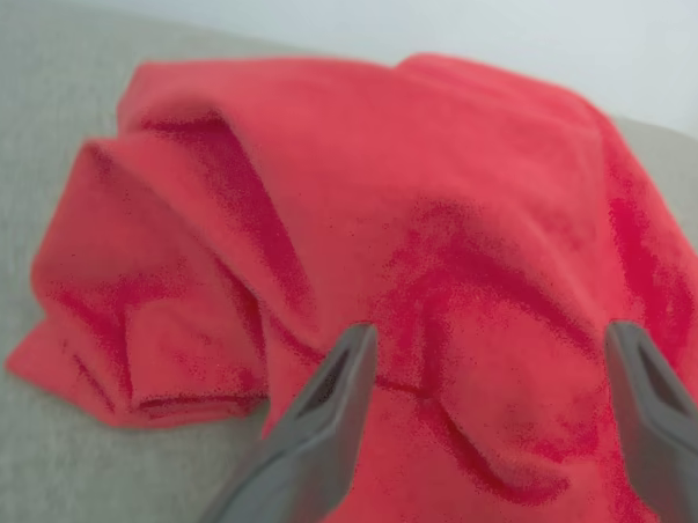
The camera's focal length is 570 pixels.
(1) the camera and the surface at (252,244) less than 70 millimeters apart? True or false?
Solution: false
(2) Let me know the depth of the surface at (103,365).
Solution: 146 millimeters
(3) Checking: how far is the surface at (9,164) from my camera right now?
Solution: 195 millimeters
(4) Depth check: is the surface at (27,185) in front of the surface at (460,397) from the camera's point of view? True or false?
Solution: false
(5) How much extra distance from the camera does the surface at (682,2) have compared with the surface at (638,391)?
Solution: 498 millimeters
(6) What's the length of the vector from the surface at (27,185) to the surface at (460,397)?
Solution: 145 millimeters
